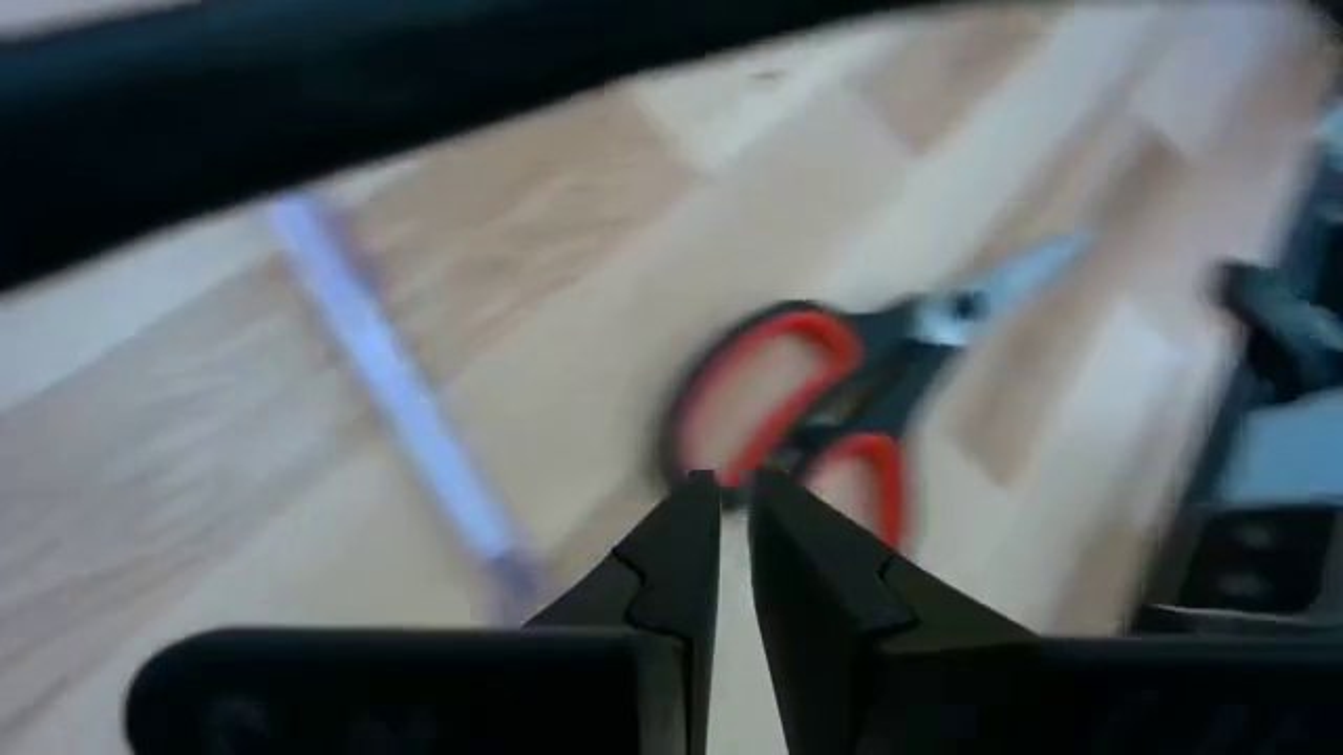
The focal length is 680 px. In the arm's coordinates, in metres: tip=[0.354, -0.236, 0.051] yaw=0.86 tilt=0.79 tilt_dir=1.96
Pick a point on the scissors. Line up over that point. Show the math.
Scissors: at (888, 349)
Going straight down, the gripper lands at: (619, 539)
Offset right in the picture: about 0.075 m
Offset up in the picture: about 0.057 m
Picture right, in the arm's axes = (cos(yaw), sin(yaw)) = (cos(0.86), sin(0.86)) = (0.652, 0.758)
Picture up, in the arm's axes = (-sin(yaw), cos(yaw)) = (-0.758, 0.652)
Move = offset right * picture right + offset up * picture up = 0.075 * (0.652, 0.758) + 0.057 * (-0.758, 0.652) = (0.006, 0.094) m
Goal = tip + move = (0.354, -0.236) + (0.006, 0.094) = (0.360, -0.142) m
Length of the move = sqrt(0.006^2 + 0.094^2) = 0.094 m
Lined up before the move (within 0.02 m)? 0.094 >= 0.02, so no
